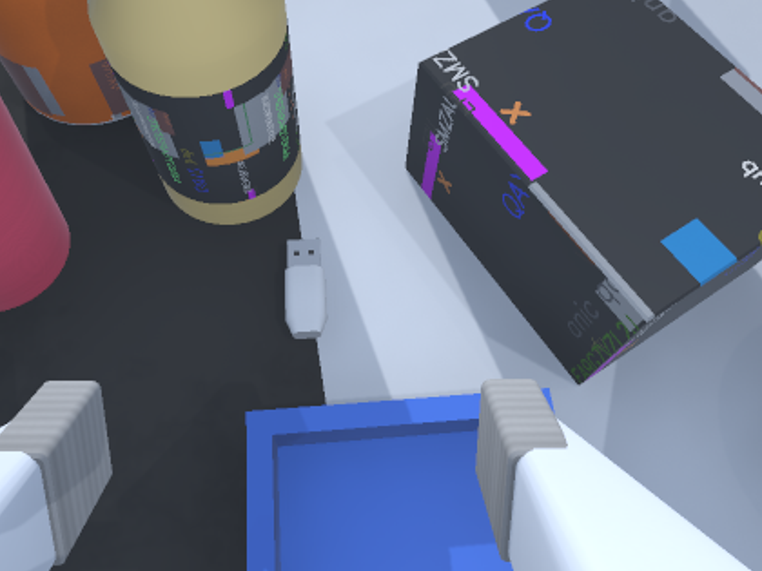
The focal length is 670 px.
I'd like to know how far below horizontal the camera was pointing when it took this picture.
approx. 65 degrees
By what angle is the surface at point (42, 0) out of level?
approx. 90 degrees
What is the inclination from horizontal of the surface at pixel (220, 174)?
approx. 90 degrees
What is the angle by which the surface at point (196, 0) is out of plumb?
approx. 32 degrees
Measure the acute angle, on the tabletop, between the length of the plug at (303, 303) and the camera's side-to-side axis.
approx. 85 degrees
